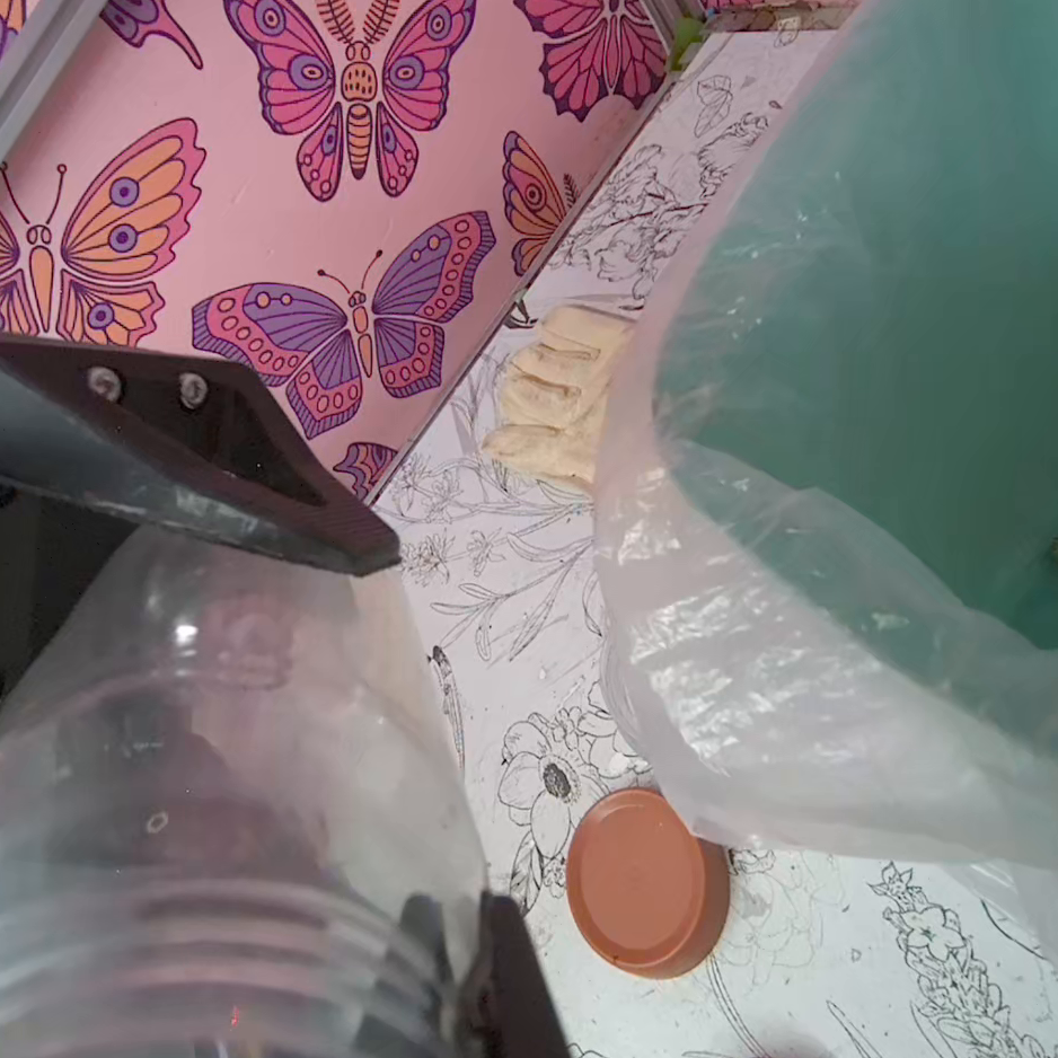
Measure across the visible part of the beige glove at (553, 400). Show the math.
Actual size ≈ 13.9 cm
Edges: (534, 475), (578, 306)
Size in the image = √((578 − 534)² + (475 − 306)²) = 175 px
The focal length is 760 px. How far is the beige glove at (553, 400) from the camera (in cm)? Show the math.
Depth = focal length × actual size / size in the image = 760 × 13.9 / 175 = 60.4 cm
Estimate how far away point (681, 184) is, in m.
0.614
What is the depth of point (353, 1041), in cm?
7.6
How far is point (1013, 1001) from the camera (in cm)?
29.0
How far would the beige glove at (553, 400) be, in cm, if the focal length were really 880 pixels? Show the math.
Depth = focal length × actual size / size in the image = 880 × 13.9 / 175 = 69.9 cm
